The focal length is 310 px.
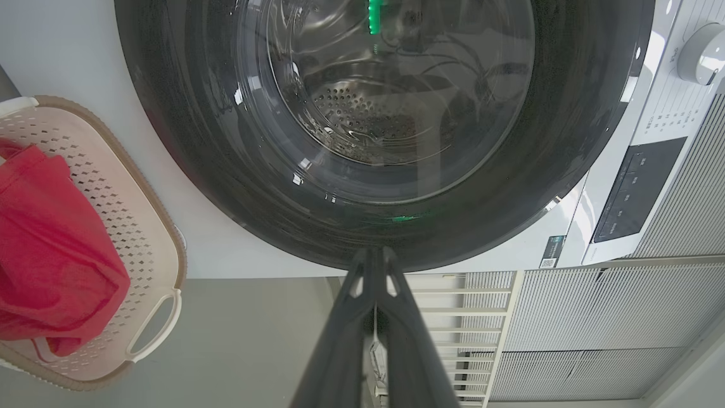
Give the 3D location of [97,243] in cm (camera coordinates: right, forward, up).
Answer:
(-29.8, 34.9, -4.5)

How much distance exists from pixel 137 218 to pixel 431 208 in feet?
1.340

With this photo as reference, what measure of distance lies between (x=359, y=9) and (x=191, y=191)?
0.319 meters

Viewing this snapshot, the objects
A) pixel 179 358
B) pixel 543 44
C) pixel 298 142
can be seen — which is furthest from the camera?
pixel 179 358

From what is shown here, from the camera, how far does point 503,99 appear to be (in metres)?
0.330

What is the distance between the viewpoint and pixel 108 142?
377 millimetres

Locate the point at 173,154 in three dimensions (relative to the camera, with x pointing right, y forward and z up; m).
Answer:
(-0.219, 0.363, 0.057)

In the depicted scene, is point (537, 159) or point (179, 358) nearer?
point (537, 159)

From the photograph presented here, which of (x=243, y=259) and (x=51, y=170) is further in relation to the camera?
(x=243, y=259)

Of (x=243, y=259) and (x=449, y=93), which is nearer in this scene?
(x=449, y=93)

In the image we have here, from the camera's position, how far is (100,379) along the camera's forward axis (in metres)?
0.341

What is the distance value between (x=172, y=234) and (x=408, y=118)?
14.87 inches

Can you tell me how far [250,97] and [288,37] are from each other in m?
0.078

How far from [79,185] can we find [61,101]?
125 millimetres

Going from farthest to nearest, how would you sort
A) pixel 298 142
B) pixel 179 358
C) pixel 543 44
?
pixel 179 358, pixel 298 142, pixel 543 44

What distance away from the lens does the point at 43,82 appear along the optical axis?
1.183ft

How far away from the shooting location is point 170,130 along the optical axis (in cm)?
34.3

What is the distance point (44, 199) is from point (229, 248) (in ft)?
0.753

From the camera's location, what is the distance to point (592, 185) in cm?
38.5

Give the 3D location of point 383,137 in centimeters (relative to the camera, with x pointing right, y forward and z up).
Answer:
(2.7, 39.3, 8.4)

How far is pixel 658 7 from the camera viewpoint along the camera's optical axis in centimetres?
26.8

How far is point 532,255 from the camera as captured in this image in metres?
0.456

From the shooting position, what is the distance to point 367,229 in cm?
40.8
